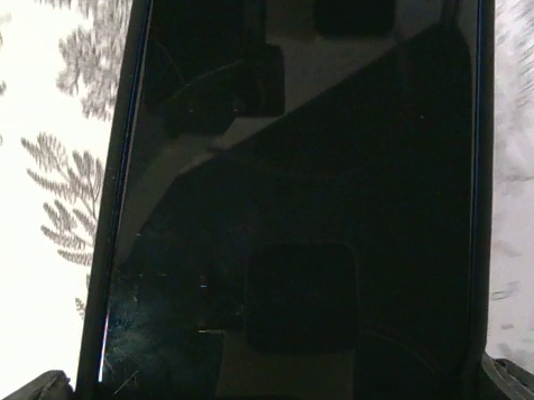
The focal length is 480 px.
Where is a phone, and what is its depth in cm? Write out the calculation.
Position in the image: (288, 308)
Edge pixels: (101, 213), (489, 222)
Size in pixels = sqrt((489 - 101)**2 + (222 - 213)**2) = 388 px
True size ~ 7.3 cm
Distance = focal length * true size / size in pixels = 480 * 7.3 / 388 = 9.0 cm
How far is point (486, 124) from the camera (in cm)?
9.3
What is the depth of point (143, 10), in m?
0.096
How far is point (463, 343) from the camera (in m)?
0.086
